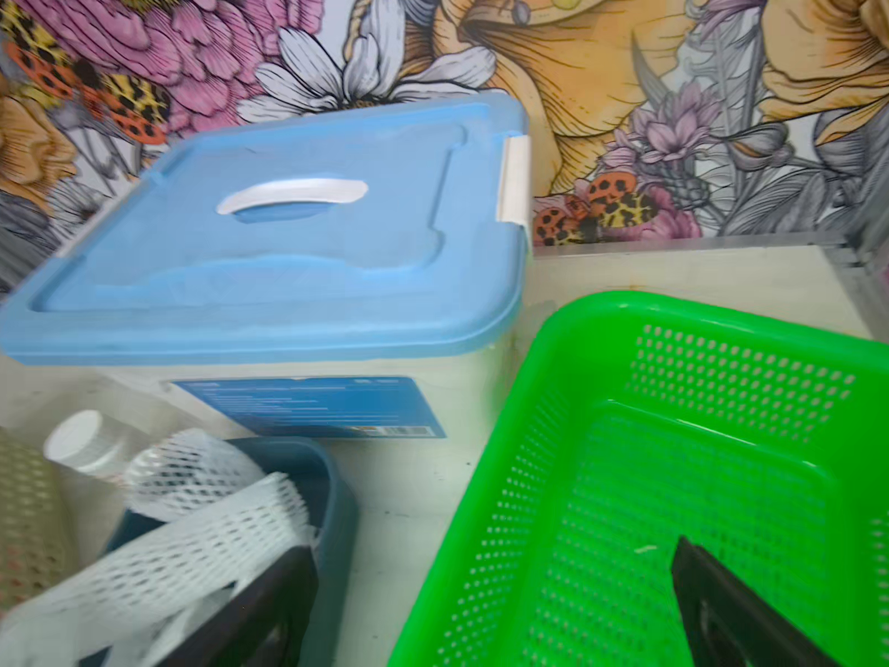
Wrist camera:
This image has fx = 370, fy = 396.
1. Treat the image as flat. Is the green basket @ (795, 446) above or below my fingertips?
Above
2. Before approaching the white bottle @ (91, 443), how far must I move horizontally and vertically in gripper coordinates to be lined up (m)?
Left 0.333 m, then down 0.113 m
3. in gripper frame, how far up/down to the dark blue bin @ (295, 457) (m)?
Down 0.129 m
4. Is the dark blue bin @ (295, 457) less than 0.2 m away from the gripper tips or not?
No
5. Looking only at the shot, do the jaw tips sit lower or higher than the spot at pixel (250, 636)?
Higher
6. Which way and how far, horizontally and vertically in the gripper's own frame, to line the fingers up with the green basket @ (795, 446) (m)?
Right 0.225 m, then down 0.099 m
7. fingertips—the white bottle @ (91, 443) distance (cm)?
39.2 cm
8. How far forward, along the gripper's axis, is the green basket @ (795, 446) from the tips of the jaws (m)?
0.161 m
